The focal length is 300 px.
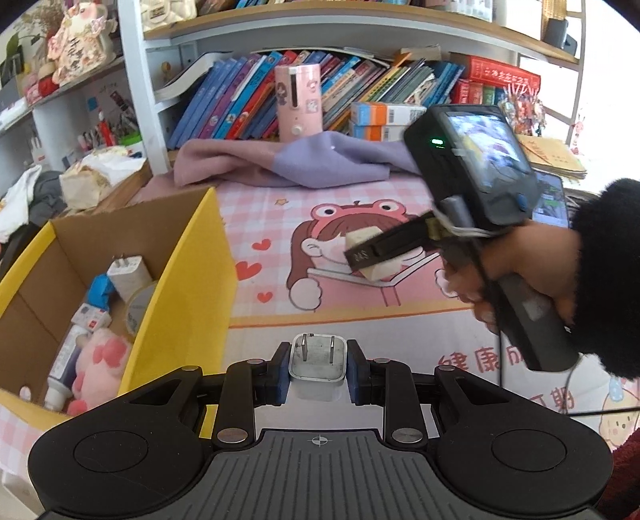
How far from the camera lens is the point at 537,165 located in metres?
0.368

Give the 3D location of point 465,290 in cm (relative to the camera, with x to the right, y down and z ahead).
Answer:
(8.9, 0.9, 17.0)

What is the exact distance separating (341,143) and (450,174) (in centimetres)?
36.4

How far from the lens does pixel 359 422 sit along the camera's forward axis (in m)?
0.208

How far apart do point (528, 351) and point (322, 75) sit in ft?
1.877

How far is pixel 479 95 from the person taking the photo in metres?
0.541

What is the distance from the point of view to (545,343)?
0.383ft

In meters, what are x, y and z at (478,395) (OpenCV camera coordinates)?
(0.047, 0.036, 0.076)

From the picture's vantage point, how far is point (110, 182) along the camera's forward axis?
35.0cm

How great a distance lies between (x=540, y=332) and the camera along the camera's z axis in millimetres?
120

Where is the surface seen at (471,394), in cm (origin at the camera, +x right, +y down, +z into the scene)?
(4.6, 3.6, 7.8)

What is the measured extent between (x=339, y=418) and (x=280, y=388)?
139mm

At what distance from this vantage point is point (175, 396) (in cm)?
7.3

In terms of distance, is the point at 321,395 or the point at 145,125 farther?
the point at 145,125

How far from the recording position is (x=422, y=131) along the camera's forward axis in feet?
0.474

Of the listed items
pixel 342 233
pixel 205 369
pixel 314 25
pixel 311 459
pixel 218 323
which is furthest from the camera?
pixel 314 25

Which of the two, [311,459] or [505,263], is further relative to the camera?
[505,263]

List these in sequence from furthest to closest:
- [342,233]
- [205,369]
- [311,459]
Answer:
[342,233], [205,369], [311,459]

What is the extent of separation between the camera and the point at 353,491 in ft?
0.145

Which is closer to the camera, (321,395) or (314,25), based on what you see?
(321,395)

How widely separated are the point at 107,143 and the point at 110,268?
428 mm

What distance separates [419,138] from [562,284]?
0.110 m

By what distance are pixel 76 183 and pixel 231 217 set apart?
0.959 ft
